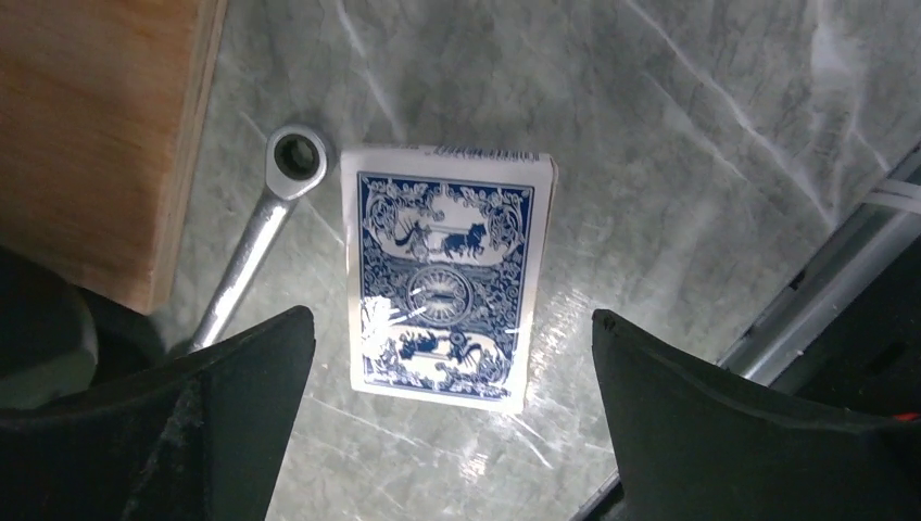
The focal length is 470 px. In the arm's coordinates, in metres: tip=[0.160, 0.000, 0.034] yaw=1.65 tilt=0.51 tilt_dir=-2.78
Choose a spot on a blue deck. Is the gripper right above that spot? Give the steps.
Blue deck: pixel (445, 288)
Going straight down, the gripper lands at: (456, 302)
Error right in the image ~ -0.004 m
Error up in the image ~ 0.004 m
Image right, in the arm's axes = (cos(yaw), sin(yaw)) = (cos(1.65), sin(1.65)) = (-0.079, 0.997)
Image up, in the arm's axes = (-sin(yaw), cos(yaw)) = (-0.997, -0.079)
Move = error right * image right + error up * image up = -0.004 * (-0.079, 0.997) + 0.004 * (-0.997, -0.079) = (-0.004, -0.004) m
Target = tip + move = (0.160, 0.000) + (-0.004, -0.004) = (0.156, -0.004) m
Distance to move = sqrt((-0.004)**2 + (-0.004)**2) = 0.006 m
Lined up (within 0.02 m)? 0.006 < 0.02, so yes
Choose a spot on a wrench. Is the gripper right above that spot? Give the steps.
Wrench: pixel (255, 244)
Going straight down, the gripper lands at: (456, 302)
Error right in the image ~ -0.081 m
Error up in the image ~ 0.010 m
Image right, in the arm's axes = (cos(yaw), sin(yaw)) = (cos(1.65), sin(1.65)) = (-0.079, 0.997)
Image up, in the arm's axes = (-sin(yaw), cos(yaw)) = (-0.997, -0.079)
Move = error right * image right + error up * image up = -0.081 * (-0.079, 0.997) + 0.010 * (-0.997, -0.079) = (-0.004, -0.082) m
Target = tip + move = (0.160, 0.000) + (-0.004, -0.082) = (0.156, -0.082) m
Distance to move = sqrt((-0.004)**2 + (-0.082)**2) = 0.082 m
Lined up (within 0.02 m)? 0.082 >= 0.02, so no
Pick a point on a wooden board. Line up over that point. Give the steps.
Wooden board: pixel (98, 130)
Going straight down, the gripper lands at: (456, 302)
Error right in the image ~ -0.123 m
Error up in the image ~ 0.054 m
Image right, in the arm's axes = (cos(yaw), sin(yaw)) = (cos(1.65), sin(1.65)) = (-0.079, 0.997)
Image up, in the arm's axes = (-sin(yaw), cos(yaw)) = (-0.997, -0.079)
Move = error right * image right + error up * image up = -0.123 * (-0.079, 0.997) + 0.054 * (-0.997, -0.079) = (-0.044, -0.127) m
Target = tip + move = (0.160, 0.000) + (-0.044, -0.127) = (0.116, -0.127) m
Distance to move = sqrt((-0.044)**2 + (-0.127)**2) = 0.134 m
Lined up already (within 0.02 m)? 0.134 >= 0.02, so no
